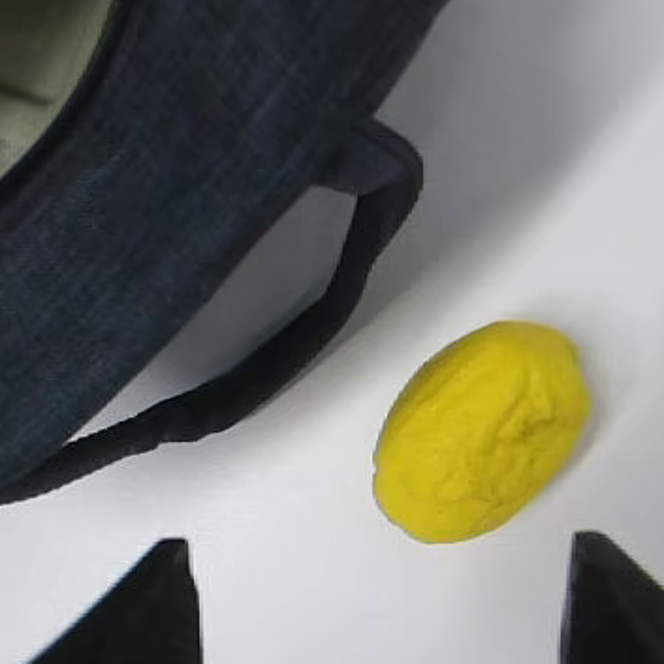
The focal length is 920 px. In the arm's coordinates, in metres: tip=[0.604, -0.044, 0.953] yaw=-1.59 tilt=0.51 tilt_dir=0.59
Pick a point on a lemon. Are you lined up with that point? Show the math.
Lemon: pixel (484, 433)
Going straight down, the gripper lands at: (507, 498)
Gap right in the picture: about -0.004 m
Gap up in the picture: about 0.017 m
Picture right, in the arm's axes = (cos(yaw), sin(yaw)) = (cos(-1.59), sin(-1.59)) = (-0.019, -1.000)
Picture up, in the arm's axes = (-sin(yaw), cos(yaw)) = (1.000, -0.019)
Move = gap right * picture right + gap up * picture up = -0.004 * (-0.019, -1.000) + 0.017 * (1.000, -0.019) = (0.017, 0.004) m
New position = tip + move = (0.604, -0.044) + (0.017, 0.004) = (0.621, -0.040) m
Length of the move = sqrt(0.017^2 + 0.004^2) = 0.017 m
Lined up (within 0.02 m)? 0.017 < 0.02, so yes
